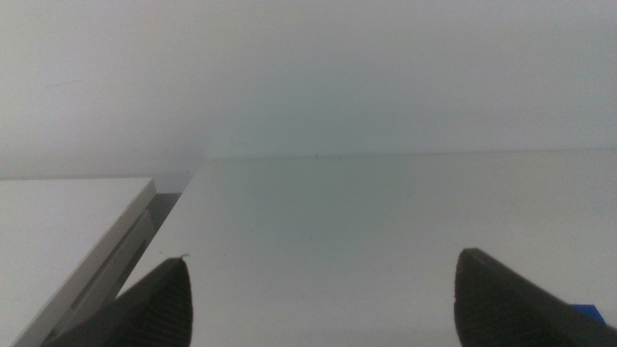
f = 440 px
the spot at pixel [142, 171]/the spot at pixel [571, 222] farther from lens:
spot at pixel [142, 171]
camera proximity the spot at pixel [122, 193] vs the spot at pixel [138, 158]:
spot at pixel [122, 193]
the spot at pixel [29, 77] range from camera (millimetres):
610
